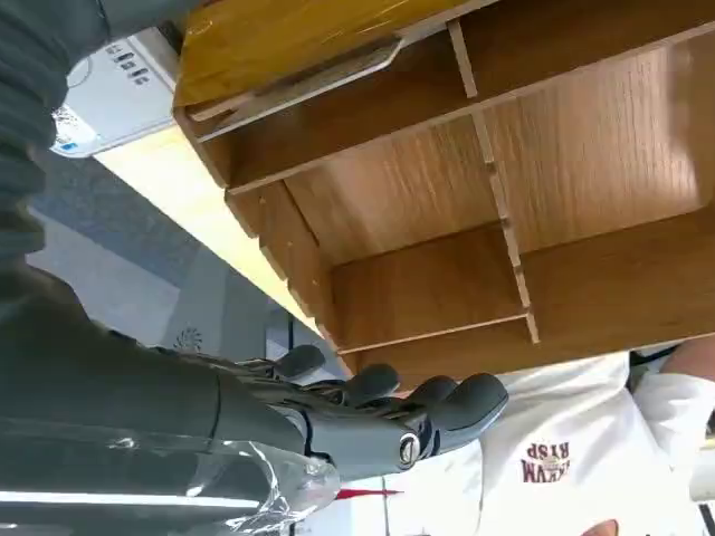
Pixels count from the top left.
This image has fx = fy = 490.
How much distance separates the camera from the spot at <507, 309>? 0.230 meters from the camera.
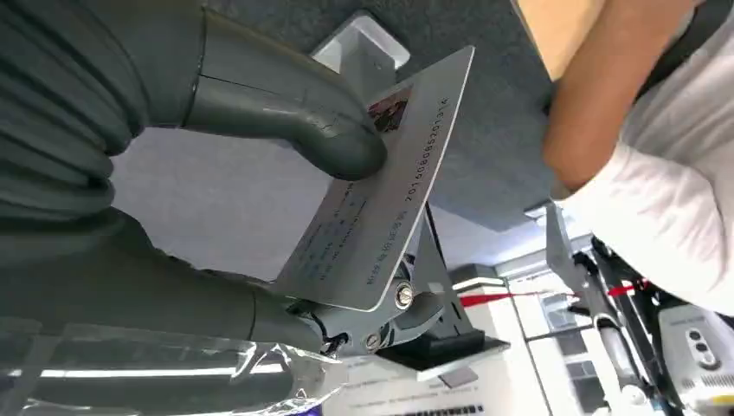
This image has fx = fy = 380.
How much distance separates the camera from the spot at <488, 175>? 2.722 meters from the camera.
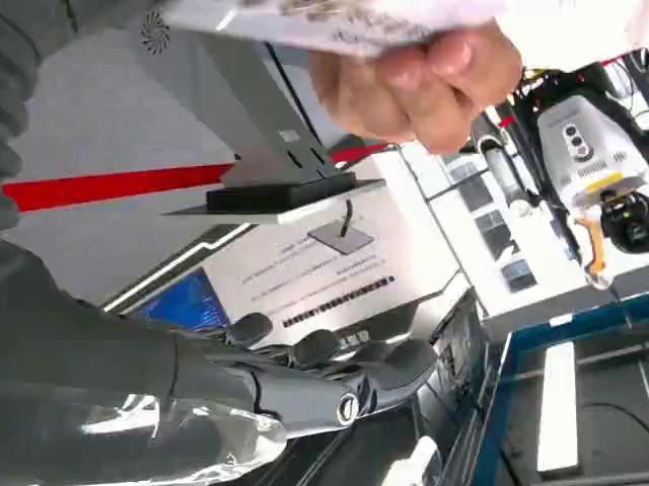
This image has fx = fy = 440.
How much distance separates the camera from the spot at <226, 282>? 5.663 meters from the camera.
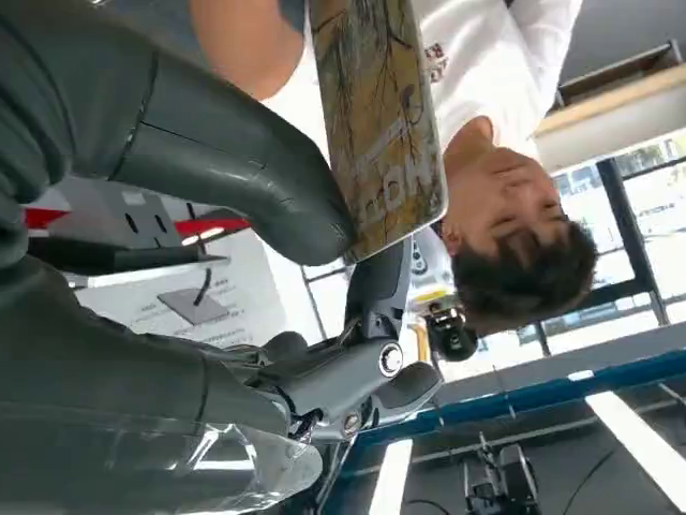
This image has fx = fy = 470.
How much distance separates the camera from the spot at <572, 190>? 4.580 meters from the camera.
